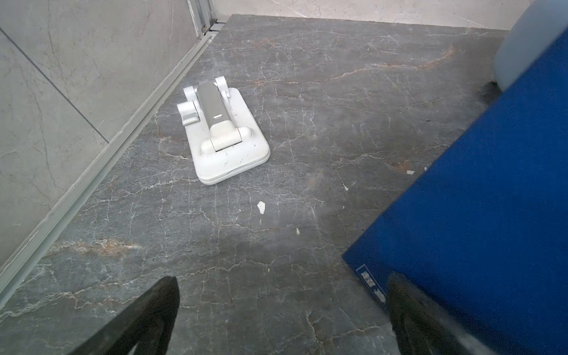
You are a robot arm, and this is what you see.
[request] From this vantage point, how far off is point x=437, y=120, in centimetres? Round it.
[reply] Roughly 22 cm.
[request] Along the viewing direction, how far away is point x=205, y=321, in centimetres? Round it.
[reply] Roughly 13 cm.
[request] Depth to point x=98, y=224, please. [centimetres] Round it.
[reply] Roughly 17 cm.
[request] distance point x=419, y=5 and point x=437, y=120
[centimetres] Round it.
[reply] Roughly 23 cm.
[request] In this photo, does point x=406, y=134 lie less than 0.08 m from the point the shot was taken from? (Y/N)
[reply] N.
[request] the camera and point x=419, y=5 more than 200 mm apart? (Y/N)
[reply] Y.
